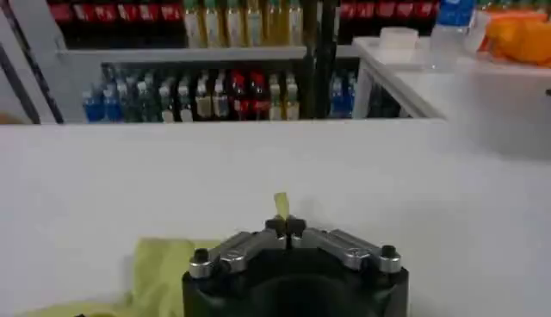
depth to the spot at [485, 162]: 33.1 cm
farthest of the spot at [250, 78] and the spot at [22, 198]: The spot at [250, 78]
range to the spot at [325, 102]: 106.6 cm
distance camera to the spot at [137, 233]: 24.1 cm
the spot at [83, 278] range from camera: 20.5 cm
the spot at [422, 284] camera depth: 20.2 cm
